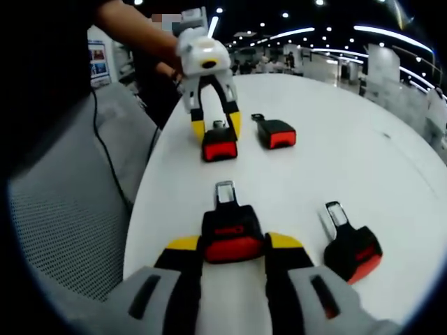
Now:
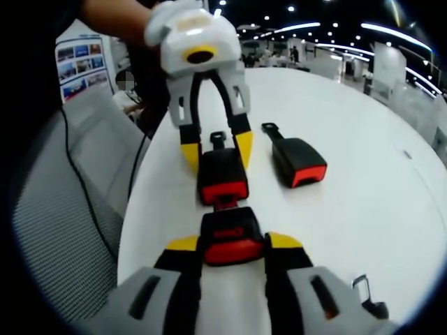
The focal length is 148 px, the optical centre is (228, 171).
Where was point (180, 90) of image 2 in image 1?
[191, 86]
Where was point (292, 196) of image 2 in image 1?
[270, 155]
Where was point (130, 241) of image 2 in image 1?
[147, 191]
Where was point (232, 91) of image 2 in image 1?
[225, 87]
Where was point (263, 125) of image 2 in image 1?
[252, 115]
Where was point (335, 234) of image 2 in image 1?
[307, 177]
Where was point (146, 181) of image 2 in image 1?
[161, 154]
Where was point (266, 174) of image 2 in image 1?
[252, 143]
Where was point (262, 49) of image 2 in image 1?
[258, 56]
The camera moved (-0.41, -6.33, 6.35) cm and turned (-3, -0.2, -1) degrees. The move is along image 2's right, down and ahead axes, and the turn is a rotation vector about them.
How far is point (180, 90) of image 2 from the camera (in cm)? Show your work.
In image 1: (191, 86)
Lens distortion: too large to triangulate
Depth by eye ≈ 14.4 cm
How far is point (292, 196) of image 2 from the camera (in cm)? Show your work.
In image 1: (270, 155)
Lens distortion: too large to triangulate
Depth by eye ≈ 15.3 cm
